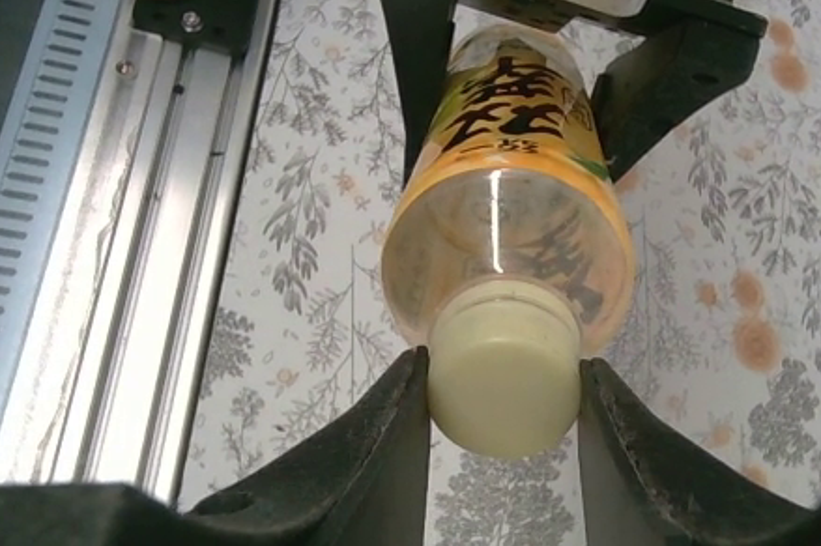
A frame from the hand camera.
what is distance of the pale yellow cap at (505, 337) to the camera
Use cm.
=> 13.4 centimeters
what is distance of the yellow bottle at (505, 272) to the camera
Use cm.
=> 16.0 centimeters
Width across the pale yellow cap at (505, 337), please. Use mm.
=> 28 millimeters
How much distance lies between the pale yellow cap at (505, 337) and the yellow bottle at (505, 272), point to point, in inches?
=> 1.1 inches
